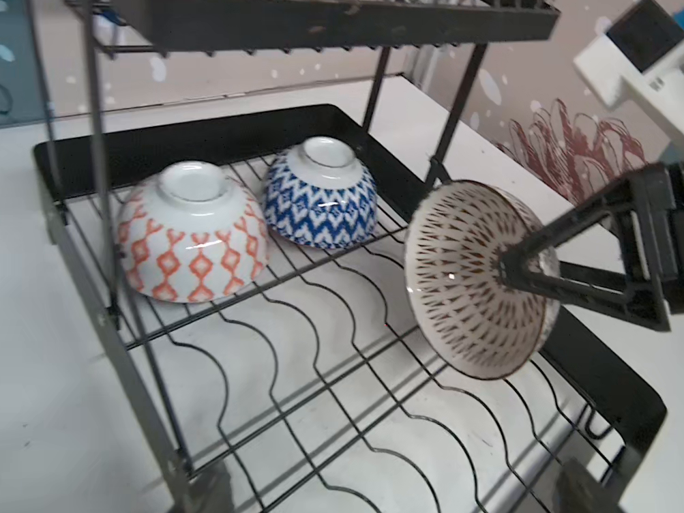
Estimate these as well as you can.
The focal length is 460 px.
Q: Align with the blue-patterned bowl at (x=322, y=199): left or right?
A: left
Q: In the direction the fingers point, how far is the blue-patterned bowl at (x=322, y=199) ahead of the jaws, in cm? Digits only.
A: 29.0
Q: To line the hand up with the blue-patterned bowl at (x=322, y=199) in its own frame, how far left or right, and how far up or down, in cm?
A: left: 5.7, then down: 7.4
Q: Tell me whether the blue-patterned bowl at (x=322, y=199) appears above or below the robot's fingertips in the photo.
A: above
